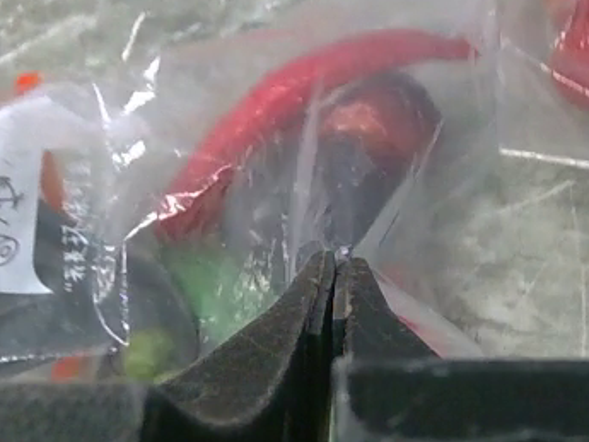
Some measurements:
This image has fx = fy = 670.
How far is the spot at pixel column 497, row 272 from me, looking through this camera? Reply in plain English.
It's about 0.261 metres away.
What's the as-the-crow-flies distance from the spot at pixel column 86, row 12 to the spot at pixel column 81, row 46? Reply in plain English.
My estimate is 0.023 metres.
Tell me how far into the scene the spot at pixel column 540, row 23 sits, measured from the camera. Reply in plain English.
Maybe 0.200 metres.
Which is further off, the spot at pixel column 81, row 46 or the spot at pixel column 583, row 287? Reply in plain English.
My answer is the spot at pixel column 81, row 46.
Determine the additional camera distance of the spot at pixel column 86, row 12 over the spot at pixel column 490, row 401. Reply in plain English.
It's 0.374 metres farther away.
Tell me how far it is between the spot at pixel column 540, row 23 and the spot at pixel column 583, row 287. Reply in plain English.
I'd say 0.103 metres.
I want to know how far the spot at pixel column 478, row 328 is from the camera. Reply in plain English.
Maybe 0.260 metres.
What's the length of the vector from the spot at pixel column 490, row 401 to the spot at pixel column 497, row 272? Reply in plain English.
It comes to 0.235 metres.
